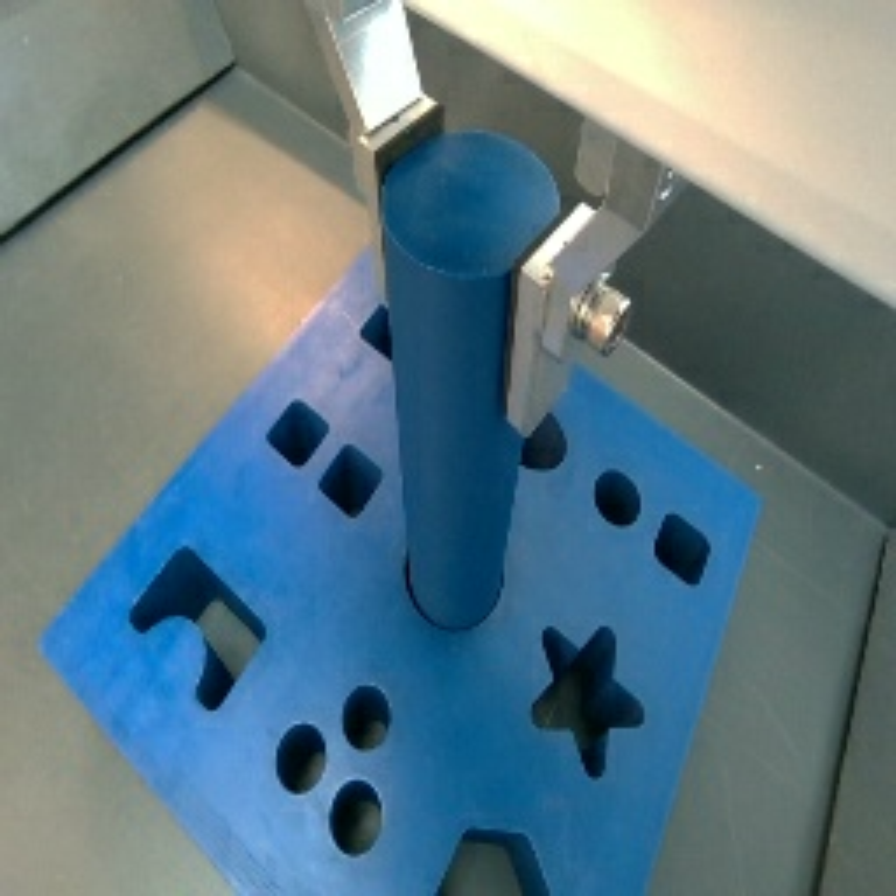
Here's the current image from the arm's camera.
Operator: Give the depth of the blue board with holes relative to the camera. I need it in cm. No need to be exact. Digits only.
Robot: 26
